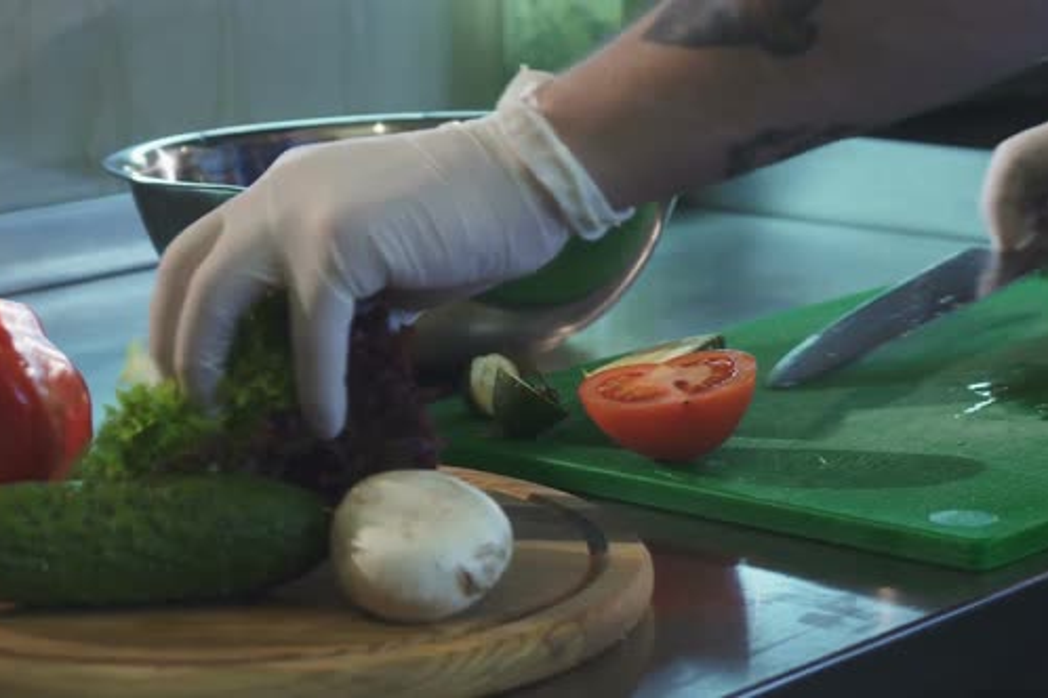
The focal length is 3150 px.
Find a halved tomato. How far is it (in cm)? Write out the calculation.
Location: (672, 402)
Opposite edges: (588, 415), (754, 389)
Size in pixels = sqrt((754 - 588)^2 + (415 - 389)^2) = 168 px
Physical size ≈ 6.5 cm
Depth = focal length * physical size / size in pixels = 3150 * 6.5 / 168 = 121.9 cm
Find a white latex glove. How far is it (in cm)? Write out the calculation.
Location: (373, 238)
Opposite edges: (150, 331), (571, 158)
Size in pixels = sqrt((571 - 150)^2 + (331 - 158)^2) = 455 px
Physical size ≈ 16.1 cm
Depth = focal length * physical size / size in pixels = 3150 * 16.1 / 455 = 111.5 cm
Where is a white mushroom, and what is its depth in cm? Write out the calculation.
Location: (417, 545)
Opposite edges: (331, 547), (512, 543)
Size in pixels = sqrt((512 - 331)^2 + (547 - 543)^2) = 181 px
Physical size ≈ 6.0 cm
Depth = focal length * physical size / size in pixels = 3150 * 6.0 / 181 = 104.4 cm
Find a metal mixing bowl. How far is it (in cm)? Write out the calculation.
Location: (445, 326)
Opposite edges: (108, 158), (613, 301)
Size in pixels = sqrt((613 - 108)^2 + (301 - 158)^2) = 525 px
Physical size ≈ 23.6 cm
Depth = focal length * physical size / size in pixels = 3150 * 23.6 / 525 = 141.6 cm
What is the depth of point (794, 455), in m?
1.237
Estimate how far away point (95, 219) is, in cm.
175.7
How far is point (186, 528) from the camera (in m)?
1.056
